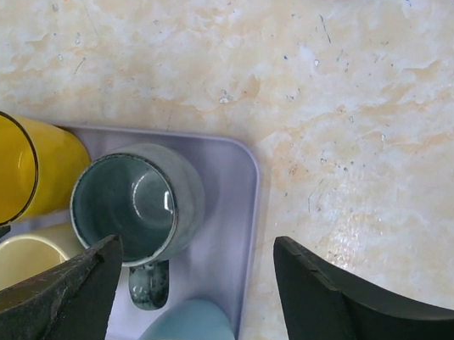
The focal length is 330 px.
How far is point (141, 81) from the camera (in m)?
0.310
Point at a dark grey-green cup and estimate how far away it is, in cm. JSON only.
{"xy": [141, 193], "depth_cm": 31.0}
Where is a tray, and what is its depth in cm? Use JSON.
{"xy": [212, 270], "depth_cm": 31.0}
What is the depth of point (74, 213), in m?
0.234
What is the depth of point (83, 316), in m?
0.103
